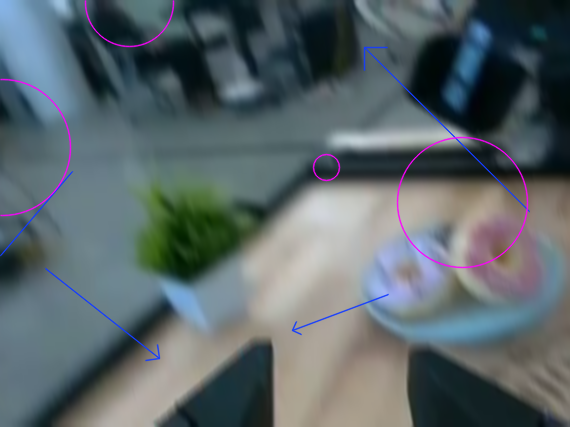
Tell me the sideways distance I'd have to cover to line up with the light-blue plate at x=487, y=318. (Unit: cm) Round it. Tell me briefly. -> It's 15 centimeters right.
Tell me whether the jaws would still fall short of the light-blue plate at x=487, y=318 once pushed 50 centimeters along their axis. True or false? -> False.
